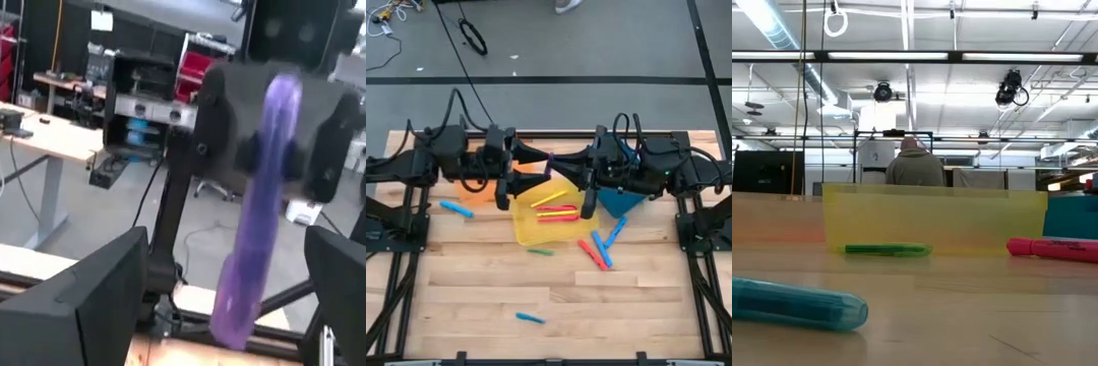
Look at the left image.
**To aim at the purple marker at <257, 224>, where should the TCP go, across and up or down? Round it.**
right by 1 centimeter, then up by 1 centimeter

